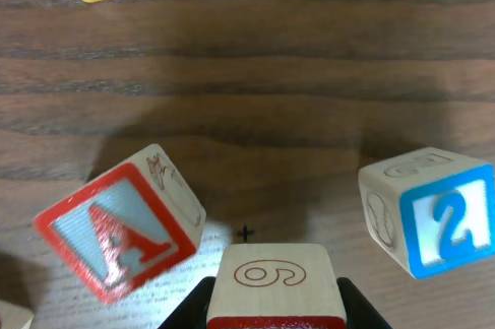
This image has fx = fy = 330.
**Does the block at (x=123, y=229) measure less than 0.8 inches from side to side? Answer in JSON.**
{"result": false}

